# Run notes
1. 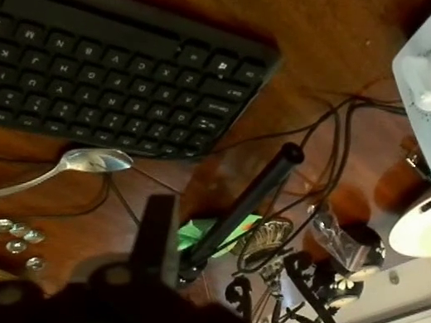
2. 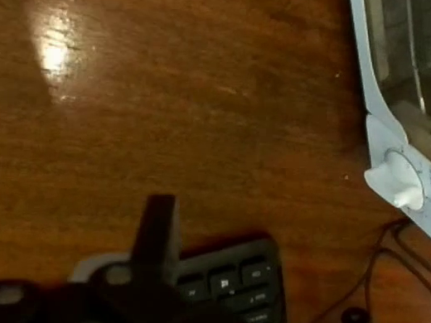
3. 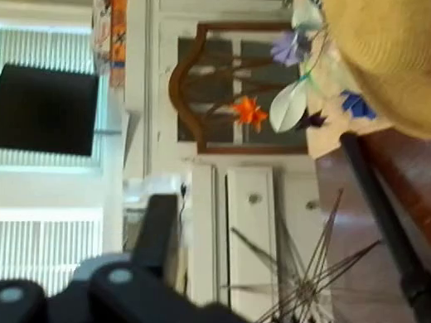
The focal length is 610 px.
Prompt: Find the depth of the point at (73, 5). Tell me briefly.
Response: Maybe 2.418m.

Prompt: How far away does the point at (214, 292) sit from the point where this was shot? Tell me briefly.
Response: Roughly 1.787m.

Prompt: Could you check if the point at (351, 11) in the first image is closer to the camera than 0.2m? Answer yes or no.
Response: No.

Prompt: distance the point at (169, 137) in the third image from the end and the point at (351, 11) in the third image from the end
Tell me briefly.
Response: 0.169m

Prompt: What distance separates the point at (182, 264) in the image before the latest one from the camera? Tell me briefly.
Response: 0.425m or so.

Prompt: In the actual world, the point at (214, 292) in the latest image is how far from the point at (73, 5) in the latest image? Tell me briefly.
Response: About 1.315m, straight-line.

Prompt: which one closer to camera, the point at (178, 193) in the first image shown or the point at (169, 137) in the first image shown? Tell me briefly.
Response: The point at (169, 137) in the first image shown is in front.

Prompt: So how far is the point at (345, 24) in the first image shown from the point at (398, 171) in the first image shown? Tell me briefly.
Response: roughly 0.267m

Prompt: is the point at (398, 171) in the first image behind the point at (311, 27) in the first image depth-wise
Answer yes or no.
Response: Yes.

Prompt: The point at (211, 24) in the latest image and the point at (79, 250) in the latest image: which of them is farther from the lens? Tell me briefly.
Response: Farther: the point at (79, 250) in the latest image

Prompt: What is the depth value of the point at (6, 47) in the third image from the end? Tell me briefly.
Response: Its depth is about 0.380m.

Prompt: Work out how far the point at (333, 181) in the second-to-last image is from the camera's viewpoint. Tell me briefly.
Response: Somewhere near 0.456m.

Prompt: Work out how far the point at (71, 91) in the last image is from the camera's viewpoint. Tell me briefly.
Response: Roughly 1.986m.

